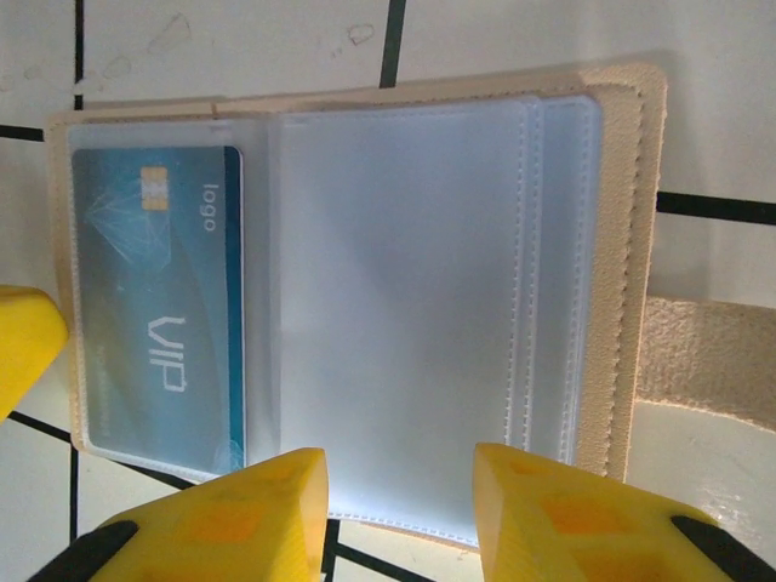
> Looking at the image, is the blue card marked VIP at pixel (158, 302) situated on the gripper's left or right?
Left
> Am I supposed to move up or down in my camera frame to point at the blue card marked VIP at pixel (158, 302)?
Up
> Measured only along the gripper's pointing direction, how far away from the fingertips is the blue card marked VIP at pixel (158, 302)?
0.045m
